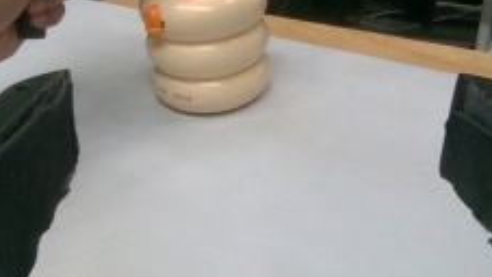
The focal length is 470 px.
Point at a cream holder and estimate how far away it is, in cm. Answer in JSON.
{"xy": [206, 31], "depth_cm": 34.9}
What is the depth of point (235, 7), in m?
0.35
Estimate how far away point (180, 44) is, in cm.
36.0
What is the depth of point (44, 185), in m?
0.09
